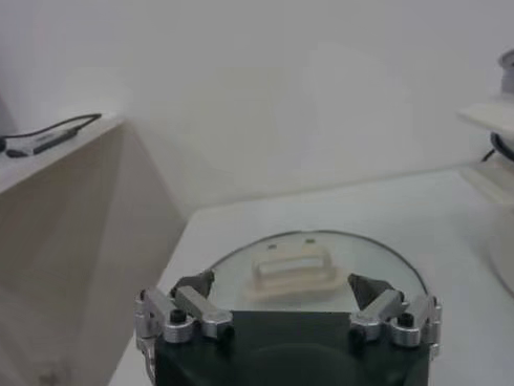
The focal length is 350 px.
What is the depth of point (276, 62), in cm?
54.5
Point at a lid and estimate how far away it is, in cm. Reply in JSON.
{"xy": [284, 274], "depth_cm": 36.6}
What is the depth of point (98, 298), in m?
0.75
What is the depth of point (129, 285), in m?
0.74
